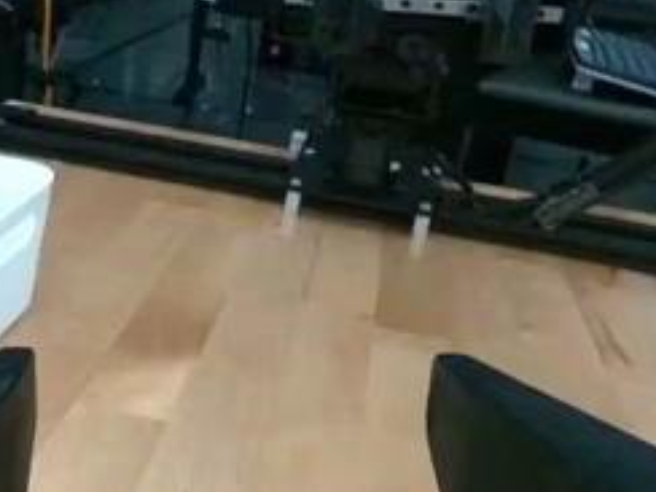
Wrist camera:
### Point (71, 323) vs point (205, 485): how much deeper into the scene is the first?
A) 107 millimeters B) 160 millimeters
A

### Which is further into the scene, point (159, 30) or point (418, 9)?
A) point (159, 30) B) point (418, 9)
A

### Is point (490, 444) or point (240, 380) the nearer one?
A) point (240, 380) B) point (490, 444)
B

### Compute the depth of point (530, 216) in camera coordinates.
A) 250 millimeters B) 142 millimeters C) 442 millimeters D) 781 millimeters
D

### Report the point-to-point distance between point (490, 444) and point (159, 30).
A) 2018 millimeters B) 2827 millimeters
B

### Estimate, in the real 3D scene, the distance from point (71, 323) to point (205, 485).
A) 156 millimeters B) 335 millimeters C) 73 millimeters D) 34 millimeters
A

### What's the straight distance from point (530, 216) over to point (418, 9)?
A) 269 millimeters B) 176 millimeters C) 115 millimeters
A

